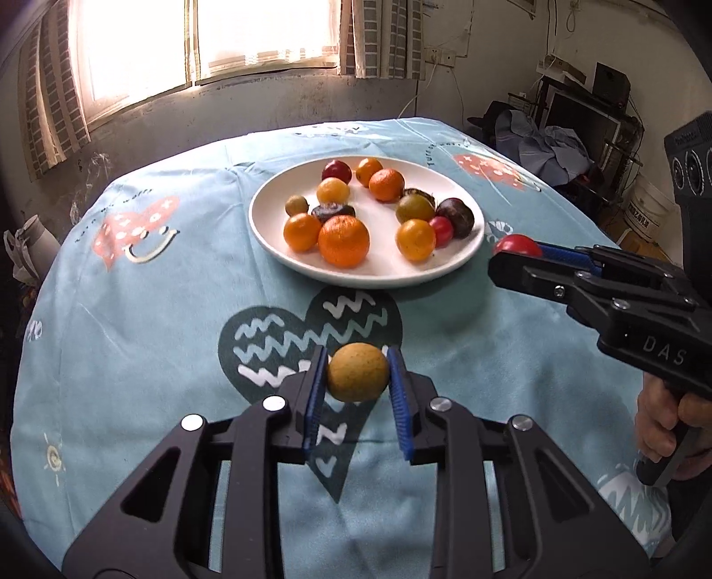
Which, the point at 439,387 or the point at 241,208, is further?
the point at 241,208

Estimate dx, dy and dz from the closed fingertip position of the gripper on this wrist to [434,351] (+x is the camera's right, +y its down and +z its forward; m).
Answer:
(0.060, 0.018, 0.068)

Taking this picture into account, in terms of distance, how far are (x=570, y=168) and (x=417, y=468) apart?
1125mm

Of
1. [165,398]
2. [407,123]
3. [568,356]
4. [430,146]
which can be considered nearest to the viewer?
[165,398]

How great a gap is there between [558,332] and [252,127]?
1.11 meters

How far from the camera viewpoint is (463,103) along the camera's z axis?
1.07 meters

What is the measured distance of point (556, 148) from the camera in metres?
0.82

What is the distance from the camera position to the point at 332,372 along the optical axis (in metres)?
0.11

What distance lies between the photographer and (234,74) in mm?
692

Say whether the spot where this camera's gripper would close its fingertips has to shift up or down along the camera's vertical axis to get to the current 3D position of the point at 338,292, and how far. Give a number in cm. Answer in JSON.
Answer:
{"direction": "up", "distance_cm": 2.6}

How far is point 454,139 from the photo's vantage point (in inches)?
19.99

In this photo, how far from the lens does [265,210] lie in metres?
0.28

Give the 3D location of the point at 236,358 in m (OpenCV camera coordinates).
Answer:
(-0.089, 0.057, 0.184)

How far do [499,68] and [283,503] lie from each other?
5.523ft

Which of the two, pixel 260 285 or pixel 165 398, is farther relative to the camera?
pixel 260 285

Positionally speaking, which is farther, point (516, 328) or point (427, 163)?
point (427, 163)

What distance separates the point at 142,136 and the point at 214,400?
1.09 m

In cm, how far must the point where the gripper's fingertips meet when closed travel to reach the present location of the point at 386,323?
8.8

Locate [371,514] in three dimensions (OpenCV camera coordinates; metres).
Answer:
(0.009, 0.138, 0.119)

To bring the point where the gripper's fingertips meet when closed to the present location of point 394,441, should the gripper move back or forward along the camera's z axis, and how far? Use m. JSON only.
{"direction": "forward", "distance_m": 0.024}

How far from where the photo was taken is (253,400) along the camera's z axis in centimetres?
16.6

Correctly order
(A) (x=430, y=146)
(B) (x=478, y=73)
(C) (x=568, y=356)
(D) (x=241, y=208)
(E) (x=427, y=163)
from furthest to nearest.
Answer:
(B) (x=478, y=73) > (A) (x=430, y=146) > (E) (x=427, y=163) > (D) (x=241, y=208) > (C) (x=568, y=356)

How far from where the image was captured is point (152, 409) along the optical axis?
0.14m

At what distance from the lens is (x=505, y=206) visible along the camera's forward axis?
33.2 centimetres

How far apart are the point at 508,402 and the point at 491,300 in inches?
3.76

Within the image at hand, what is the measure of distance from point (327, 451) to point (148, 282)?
233mm

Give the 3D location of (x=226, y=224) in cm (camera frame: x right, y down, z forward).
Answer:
(-14.9, -6.7, 28.7)
